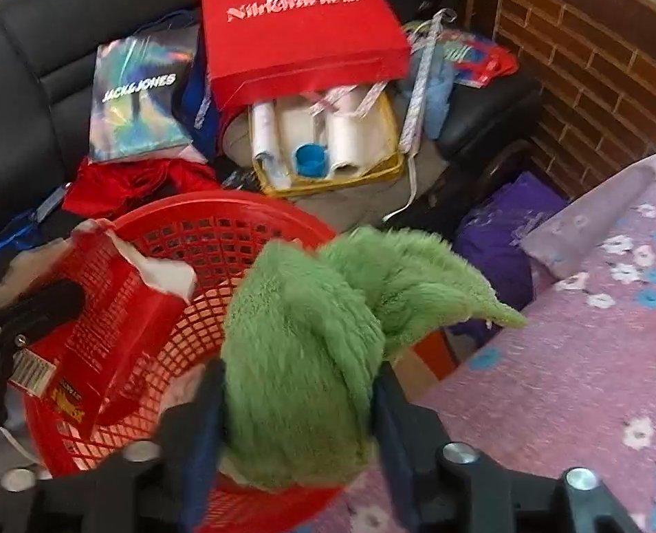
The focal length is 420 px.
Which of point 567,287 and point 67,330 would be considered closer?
point 67,330

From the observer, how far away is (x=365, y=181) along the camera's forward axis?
67.4 centimetres

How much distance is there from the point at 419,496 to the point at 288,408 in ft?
0.134

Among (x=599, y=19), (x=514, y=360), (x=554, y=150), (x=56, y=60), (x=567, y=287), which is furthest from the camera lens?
(x=554, y=150)

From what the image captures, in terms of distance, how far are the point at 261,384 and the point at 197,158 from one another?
75.1 cm

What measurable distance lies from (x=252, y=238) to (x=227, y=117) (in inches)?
24.03

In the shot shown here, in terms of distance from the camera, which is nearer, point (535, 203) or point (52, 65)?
point (52, 65)

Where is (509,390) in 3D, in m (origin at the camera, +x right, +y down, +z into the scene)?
(0.106, 0.072, 0.222)

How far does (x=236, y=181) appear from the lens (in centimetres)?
75.2

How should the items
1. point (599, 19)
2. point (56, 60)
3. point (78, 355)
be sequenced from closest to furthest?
1. point (78, 355)
2. point (599, 19)
3. point (56, 60)

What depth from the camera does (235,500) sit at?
7.08 inches

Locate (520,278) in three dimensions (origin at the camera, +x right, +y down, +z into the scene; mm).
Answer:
(418, 27, 848)

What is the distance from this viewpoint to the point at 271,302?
0.111 m

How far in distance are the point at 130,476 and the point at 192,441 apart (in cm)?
1.6

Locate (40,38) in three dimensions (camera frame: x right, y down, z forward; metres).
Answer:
(-0.606, -0.492, 0.652)

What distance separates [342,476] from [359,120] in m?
0.659

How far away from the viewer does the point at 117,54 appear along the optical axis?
2.344ft

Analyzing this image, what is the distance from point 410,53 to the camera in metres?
0.667

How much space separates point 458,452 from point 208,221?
0.745ft

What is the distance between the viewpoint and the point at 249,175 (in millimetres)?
741

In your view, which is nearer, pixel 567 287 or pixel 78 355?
pixel 78 355

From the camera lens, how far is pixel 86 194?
0.738 m

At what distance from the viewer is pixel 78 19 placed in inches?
26.64
